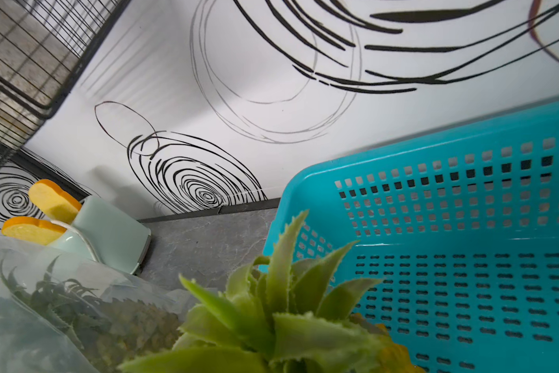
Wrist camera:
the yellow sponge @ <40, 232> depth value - 20.0 in
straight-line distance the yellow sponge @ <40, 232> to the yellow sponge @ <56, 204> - 2.5 in
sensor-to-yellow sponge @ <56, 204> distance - 21.4 in
